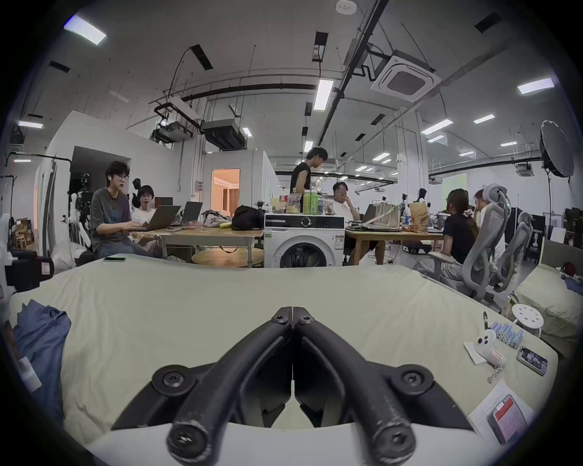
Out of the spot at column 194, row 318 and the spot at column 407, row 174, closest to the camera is the spot at column 194, row 318.
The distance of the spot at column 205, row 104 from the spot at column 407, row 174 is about 7.57 m.
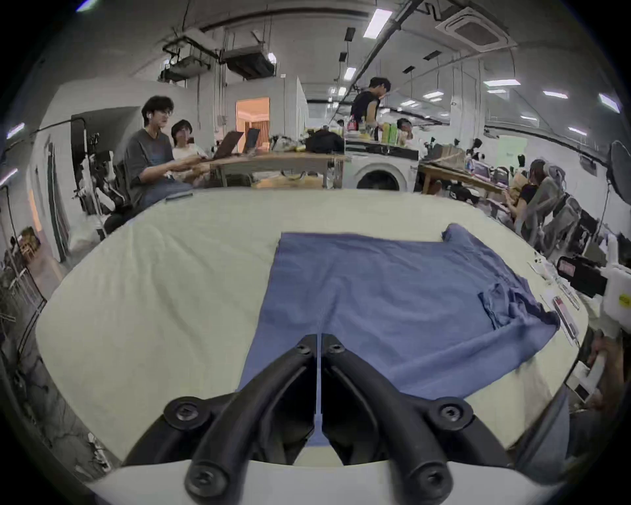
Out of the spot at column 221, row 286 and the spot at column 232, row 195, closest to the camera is the spot at column 221, row 286.
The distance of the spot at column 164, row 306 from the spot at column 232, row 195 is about 0.70 m.
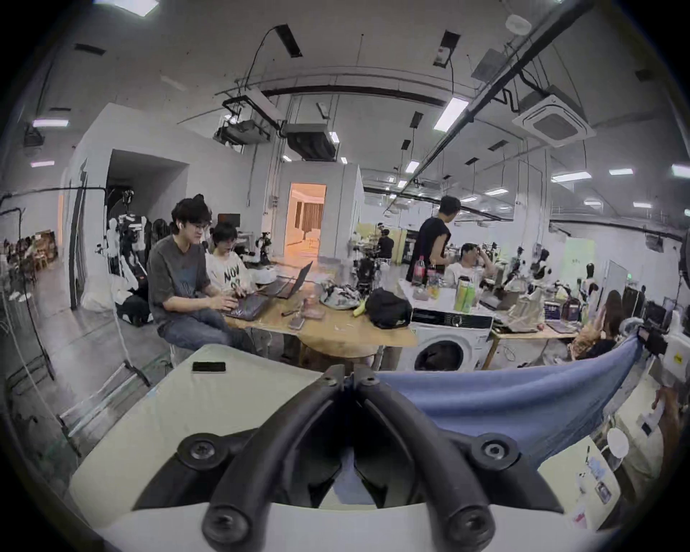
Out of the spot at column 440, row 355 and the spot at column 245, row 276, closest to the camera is the spot at column 440, row 355.
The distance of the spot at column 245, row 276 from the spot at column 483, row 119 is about 6.96 m.
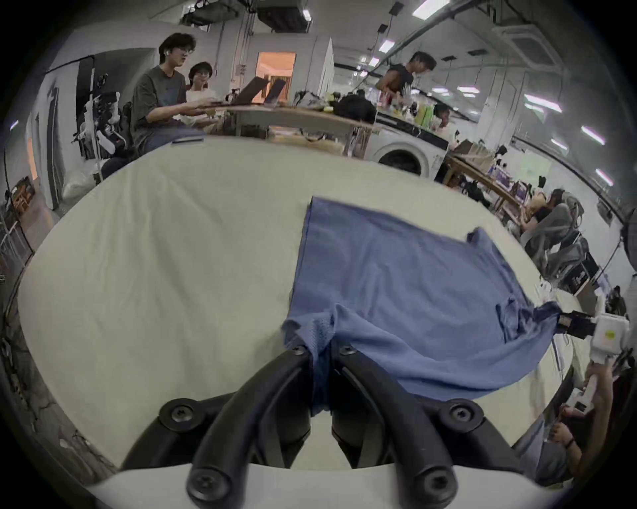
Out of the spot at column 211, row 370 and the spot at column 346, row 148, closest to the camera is the spot at column 211, row 370.
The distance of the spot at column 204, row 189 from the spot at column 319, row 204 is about 0.27 m.
